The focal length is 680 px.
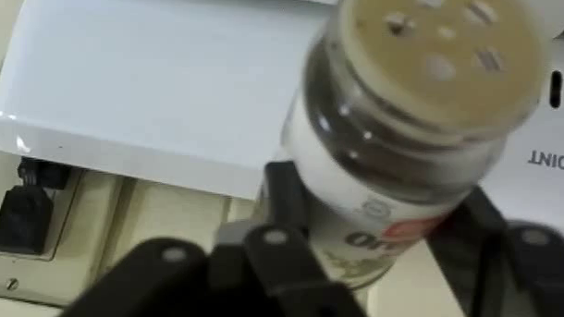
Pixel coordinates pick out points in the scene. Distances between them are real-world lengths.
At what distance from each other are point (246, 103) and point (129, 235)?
0.322 feet

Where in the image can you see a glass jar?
[396, 129]

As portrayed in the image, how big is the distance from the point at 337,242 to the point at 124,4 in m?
0.24

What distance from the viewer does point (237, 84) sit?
1.134ft

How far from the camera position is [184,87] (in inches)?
13.50

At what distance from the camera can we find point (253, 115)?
13.41 inches

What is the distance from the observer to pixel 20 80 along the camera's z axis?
13.35 inches

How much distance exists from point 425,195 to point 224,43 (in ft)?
0.77

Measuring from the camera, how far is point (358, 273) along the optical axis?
0.17 meters

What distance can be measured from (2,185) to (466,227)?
11.53 inches

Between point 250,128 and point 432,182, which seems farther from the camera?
point 250,128

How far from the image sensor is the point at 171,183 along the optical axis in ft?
1.14

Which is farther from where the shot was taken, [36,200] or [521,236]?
[36,200]

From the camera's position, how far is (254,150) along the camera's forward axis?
0.33 m

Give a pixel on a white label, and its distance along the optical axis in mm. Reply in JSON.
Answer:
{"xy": [332, 170], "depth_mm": 139}

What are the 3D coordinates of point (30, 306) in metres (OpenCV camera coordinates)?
(-0.121, 0.071, 0.322)

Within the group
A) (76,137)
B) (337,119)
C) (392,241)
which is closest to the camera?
(337,119)

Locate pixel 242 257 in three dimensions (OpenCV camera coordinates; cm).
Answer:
(-0.7, 1.8, 12.6)

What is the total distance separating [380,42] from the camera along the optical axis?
4.77 inches
